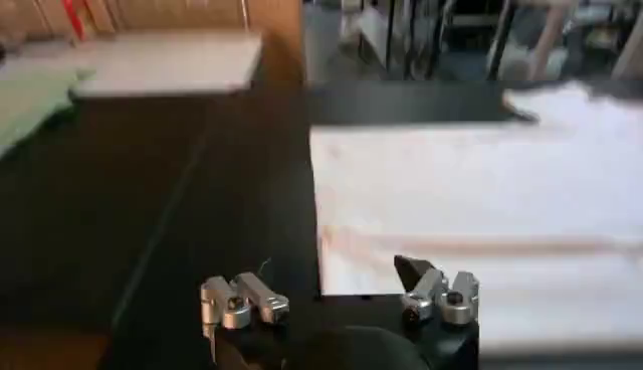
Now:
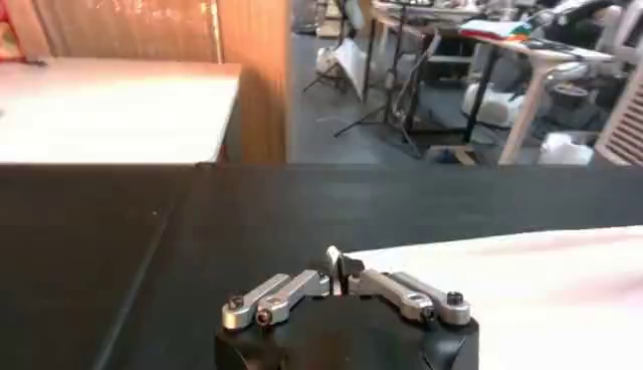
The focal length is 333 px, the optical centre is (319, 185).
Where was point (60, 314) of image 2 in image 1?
[162, 158]
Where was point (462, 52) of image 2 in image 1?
[488, 10]
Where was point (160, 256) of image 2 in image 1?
[212, 135]
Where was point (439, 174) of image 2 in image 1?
[408, 90]
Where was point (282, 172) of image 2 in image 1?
[291, 93]
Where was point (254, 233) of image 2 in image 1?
[270, 124]
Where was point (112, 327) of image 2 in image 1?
[190, 162]
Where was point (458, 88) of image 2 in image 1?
[482, 50]
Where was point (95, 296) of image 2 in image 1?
[178, 152]
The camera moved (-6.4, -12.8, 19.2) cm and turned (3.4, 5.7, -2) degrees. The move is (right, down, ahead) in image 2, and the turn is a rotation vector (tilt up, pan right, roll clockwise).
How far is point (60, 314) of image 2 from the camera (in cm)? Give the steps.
In image 1: (162, 158)
Lens distortion: small
Corrected for the turn = (162, 158) rotated by (-3.4, -5.7, 2) degrees = (121, 171)
Parallax in y = 171 - 314 = -143 px
Pixels from centre = 171 - 185 = -14 px
Depth = (focal length · move down - pixels from centre · move ahead) / parallax = (333 · (-12.8) - (-14) · 19.2) / (-143) = (-4262.4 - (-268.8)) / (-143) = -3993.6 / (-143) = 27.9 cm
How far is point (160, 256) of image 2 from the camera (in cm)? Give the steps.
In image 1: (212, 135)
Lens distortion: small
Corrected for the turn = (212, 135) rotated by (-3.4, -5.7, 2) degrees = (177, 149)
Parallax in y = 149 - 256 = -107 px
Pixels from centre = 149 - 185 = -36 px
Depth = (focal length · move down - pixels from centre · move ahead) / parallax = (333 · (-12.8) - (-36) · 19.2) / (-107) = (-4262.4 - (-691.2)) / (-107) = -3571.2 / (-107) = 33.4 cm
